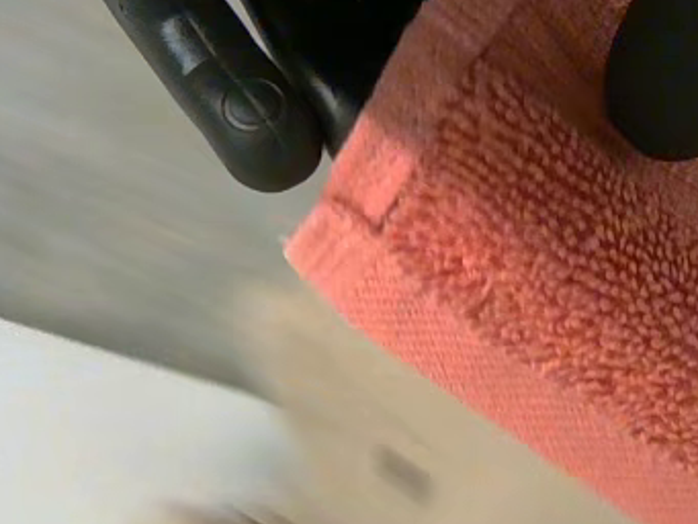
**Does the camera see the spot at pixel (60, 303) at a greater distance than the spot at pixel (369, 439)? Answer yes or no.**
Yes

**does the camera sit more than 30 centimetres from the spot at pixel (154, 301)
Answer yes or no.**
Yes

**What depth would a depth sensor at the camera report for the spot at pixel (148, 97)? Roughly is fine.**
Around 57 centimetres

